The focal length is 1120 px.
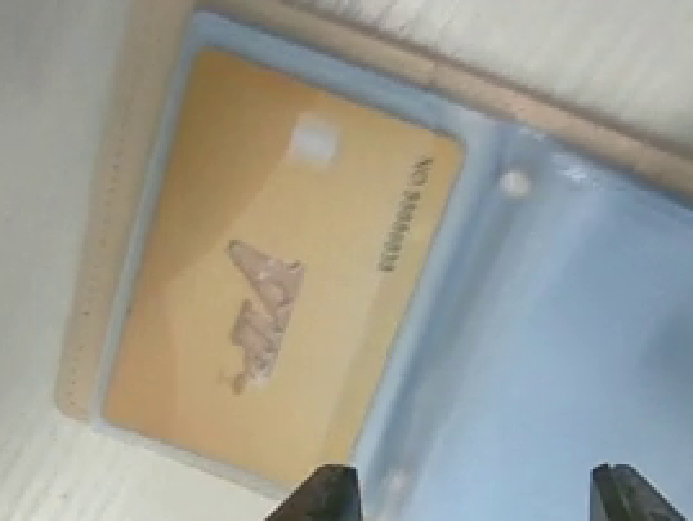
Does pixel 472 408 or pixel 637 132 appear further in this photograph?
pixel 472 408

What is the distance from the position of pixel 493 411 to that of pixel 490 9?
8.1 cm

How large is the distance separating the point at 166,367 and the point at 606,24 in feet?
0.378

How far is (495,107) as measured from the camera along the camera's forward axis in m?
0.218

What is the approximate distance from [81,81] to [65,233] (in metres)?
0.033

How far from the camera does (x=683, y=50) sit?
0.207 m

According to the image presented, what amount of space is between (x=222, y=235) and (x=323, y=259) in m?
0.021

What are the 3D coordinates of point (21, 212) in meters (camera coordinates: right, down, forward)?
(-0.068, -0.009, 0.248)

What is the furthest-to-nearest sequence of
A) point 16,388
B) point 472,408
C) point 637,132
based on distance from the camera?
point 16,388 > point 472,408 > point 637,132

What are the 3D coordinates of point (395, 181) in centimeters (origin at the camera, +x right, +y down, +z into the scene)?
(1.0, -1.5, 22.2)

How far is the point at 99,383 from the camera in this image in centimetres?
25.2

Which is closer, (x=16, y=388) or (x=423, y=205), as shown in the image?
(x=423, y=205)

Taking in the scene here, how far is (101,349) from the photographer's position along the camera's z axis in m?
0.249

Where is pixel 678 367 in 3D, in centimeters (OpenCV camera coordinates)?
(6.6, 2.1, 21.5)

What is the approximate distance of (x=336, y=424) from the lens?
0.794 feet

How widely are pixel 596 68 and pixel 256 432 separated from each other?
0.106 meters

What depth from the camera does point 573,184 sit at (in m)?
0.216

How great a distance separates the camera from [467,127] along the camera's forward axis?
220mm

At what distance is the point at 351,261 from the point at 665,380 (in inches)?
2.68

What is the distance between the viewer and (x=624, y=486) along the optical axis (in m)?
0.129

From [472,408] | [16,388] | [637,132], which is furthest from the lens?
[16,388]

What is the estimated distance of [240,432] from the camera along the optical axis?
0.247 meters

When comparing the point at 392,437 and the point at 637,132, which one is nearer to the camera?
the point at 637,132
